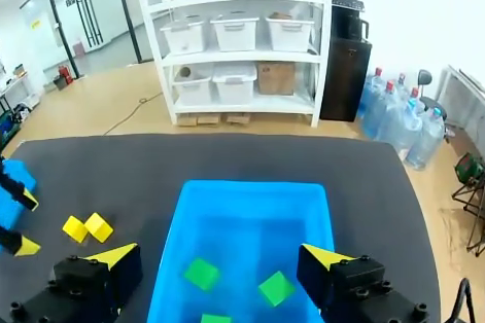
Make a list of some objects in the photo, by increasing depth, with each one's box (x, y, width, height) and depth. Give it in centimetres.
1. green cube: [258, 272, 38, 35], 20.2 cm
2. green cube: [184, 258, 35, 33], 22.2 cm
3. yellow cube: [85, 213, 28, 30], 28.0 cm
4. yellow cube: [63, 216, 25, 27], 28.2 cm
5. large plastic water bottle: [379, 99, 43, 61], 95.4 cm
6. white storage bin: [267, 17, 47, 35], 109.1 cm
7. white storage bin: [211, 11, 47, 40], 112.3 cm
8. white storage bin: [161, 15, 44, 40], 119.2 cm
9. large plastic water bottle: [357, 67, 28, 50], 120.0 cm
10. large plastic water bottle: [362, 81, 33, 59], 123.5 cm
11. white storage bin: [213, 63, 44, 42], 137.8 cm
12. white storage bin: [173, 66, 39, 40], 145.8 cm

